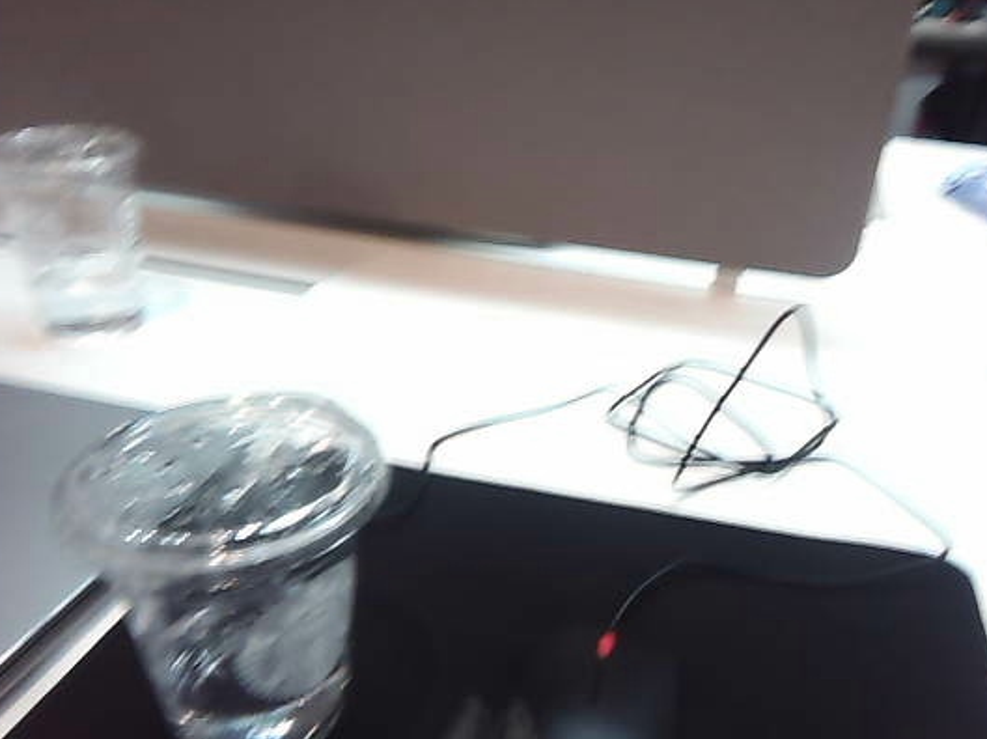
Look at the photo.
Length of the straight line joining the black mouse @ (607, 738) and the coffee cup @ (234, 579)?
Close to 13.0 cm.
How broad is the coffee cup?
My estimate is 8.9 cm.
closest to cam between the coffee cup and the black mouse?
Looks like the coffee cup.
